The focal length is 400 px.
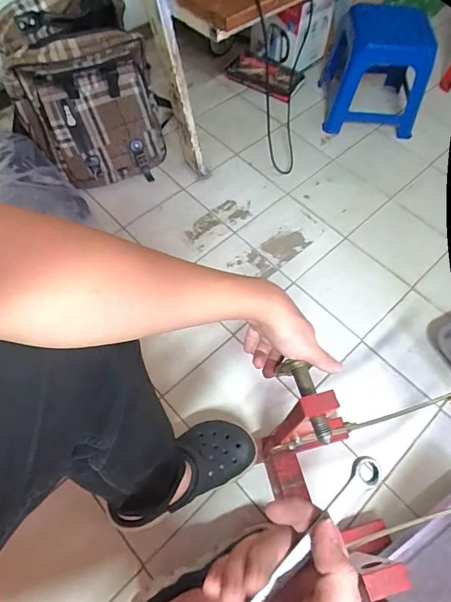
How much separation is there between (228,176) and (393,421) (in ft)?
2.304

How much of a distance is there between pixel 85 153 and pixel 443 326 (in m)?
0.895

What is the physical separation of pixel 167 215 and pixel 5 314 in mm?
794

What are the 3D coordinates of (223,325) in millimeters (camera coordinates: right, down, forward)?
(-5, 53, 863)

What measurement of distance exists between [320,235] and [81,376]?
2.599 feet

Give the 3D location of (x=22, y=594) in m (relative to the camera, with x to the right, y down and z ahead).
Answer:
(-0.327, 0.472, 0.650)

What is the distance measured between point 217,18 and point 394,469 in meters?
0.892

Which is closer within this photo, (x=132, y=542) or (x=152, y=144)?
(x=132, y=542)

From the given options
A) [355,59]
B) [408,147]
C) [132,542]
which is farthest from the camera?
[408,147]

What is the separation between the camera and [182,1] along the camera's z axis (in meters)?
0.731

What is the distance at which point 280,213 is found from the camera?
1.001 m

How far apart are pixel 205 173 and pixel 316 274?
0.410 meters

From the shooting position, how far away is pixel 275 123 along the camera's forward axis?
3.632 feet

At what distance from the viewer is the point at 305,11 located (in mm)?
1027

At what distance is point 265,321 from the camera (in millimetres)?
373

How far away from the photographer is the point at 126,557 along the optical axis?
67.5 centimetres

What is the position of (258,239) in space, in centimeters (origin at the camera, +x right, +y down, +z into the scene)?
(8.1, -14.8, 97.1)

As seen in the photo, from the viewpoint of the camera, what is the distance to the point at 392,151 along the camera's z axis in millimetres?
1080

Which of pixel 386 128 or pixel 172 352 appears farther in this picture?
pixel 386 128

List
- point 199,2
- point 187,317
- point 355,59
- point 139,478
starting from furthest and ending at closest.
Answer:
point 355,59, point 199,2, point 139,478, point 187,317

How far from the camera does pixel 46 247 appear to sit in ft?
0.781

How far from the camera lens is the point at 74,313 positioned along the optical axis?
0.840ft
